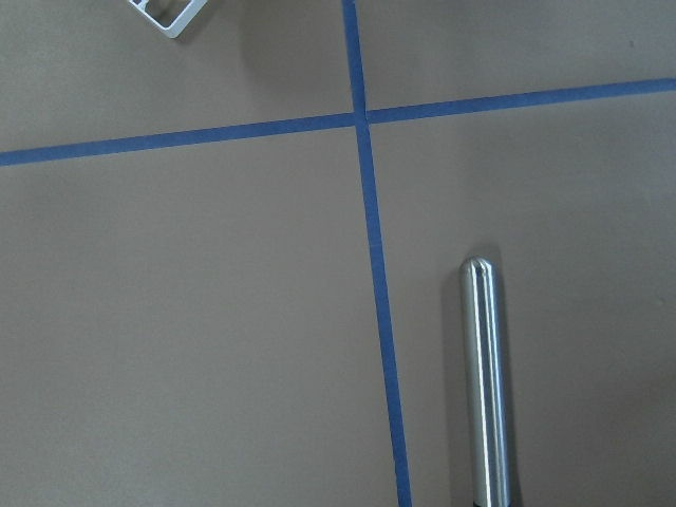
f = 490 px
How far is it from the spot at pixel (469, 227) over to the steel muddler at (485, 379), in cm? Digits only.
11.0
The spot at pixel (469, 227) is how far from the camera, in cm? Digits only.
36.0
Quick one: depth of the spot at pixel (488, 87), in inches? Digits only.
14.1
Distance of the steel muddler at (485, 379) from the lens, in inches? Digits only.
13.8
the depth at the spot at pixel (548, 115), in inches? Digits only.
14.2
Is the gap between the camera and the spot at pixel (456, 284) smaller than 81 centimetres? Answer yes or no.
yes
